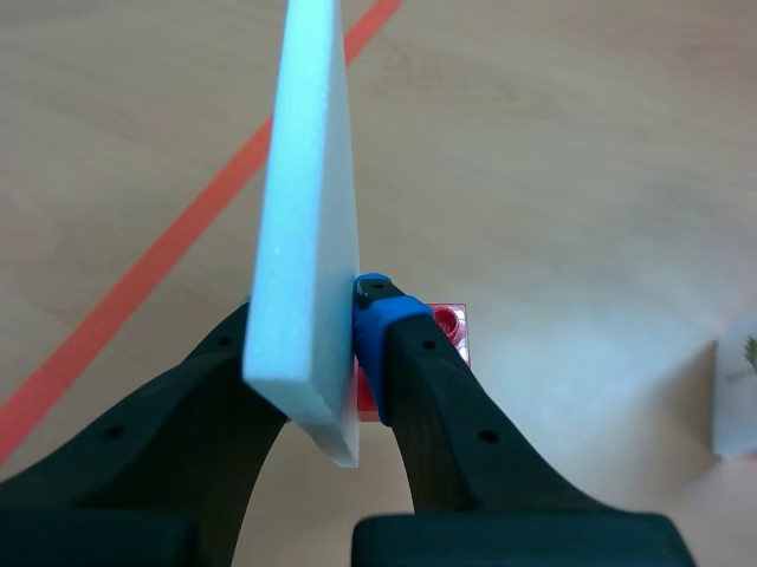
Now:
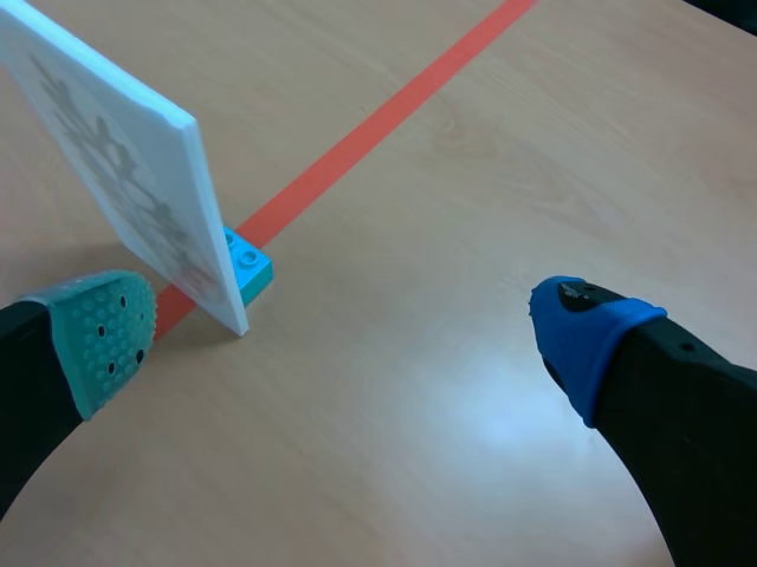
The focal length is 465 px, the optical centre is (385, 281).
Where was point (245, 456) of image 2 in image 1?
hidden
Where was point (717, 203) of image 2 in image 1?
[666, 69]
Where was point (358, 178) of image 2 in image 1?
hidden
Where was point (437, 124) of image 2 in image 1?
[383, 60]
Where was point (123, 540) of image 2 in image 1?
hidden
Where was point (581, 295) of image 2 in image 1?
on the gripper
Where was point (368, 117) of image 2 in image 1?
hidden
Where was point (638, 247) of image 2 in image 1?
[599, 120]
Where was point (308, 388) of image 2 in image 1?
hidden
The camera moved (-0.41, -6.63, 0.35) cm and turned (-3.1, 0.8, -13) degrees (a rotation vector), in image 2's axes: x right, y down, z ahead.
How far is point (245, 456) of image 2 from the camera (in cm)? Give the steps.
Match in image 1: hidden, so can't triangulate
Depth ≈ 21.9 cm
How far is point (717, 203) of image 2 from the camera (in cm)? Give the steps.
Match in image 1: (666, 69)
Lens distortion: small
With the camera's turn undone = (666, 69) rotated by (3.1, -0.8, 13) degrees = (707, 110)
Shift in y = 110 - 203 = -93 px
Pixels from centre = 110 - 281 = -171 px
Depth = (focal length * move down - pixels from centre * move ahead) / shift = (465 * (-6.63) - (-171) * 0.35) / (-93) = (-3082.95 - (-59.85)) / (-93) = -3023.1 / (-93) = 32.5 cm
